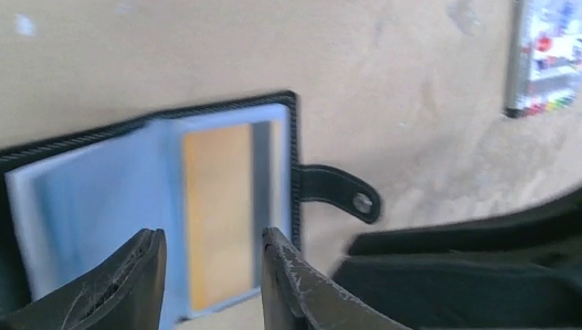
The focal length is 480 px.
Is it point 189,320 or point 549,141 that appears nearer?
point 189,320

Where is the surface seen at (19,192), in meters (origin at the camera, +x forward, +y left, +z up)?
(0.159, 0.097, -0.010)

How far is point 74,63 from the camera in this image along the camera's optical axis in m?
0.171

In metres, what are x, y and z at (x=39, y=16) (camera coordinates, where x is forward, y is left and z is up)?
(0.160, 0.090, 0.054)

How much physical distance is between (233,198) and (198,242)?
2.6 centimetres

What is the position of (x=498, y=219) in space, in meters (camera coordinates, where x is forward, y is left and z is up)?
(0.214, -0.088, -0.023)

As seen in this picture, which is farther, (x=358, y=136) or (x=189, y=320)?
(x=358, y=136)

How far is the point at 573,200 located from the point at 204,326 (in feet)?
0.573

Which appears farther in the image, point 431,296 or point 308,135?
point 308,135

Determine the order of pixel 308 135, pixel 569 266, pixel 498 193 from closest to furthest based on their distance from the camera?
pixel 569 266
pixel 308 135
pixel 498 193

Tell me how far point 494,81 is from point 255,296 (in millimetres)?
242

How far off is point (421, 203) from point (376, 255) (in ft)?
0.489

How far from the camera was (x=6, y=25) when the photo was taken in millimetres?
154

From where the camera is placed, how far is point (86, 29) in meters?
0.172

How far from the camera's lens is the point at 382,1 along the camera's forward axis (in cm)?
27.3

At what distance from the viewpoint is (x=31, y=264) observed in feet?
0.544

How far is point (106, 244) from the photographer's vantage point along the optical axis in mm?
180

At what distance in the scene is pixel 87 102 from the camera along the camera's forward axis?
0.582 ft

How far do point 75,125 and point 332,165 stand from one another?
0.478 ft

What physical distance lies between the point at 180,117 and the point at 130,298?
0.391 feet

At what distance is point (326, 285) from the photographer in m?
0.098

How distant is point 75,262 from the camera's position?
0.173 m

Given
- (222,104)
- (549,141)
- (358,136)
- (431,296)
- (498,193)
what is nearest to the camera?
(431,296)
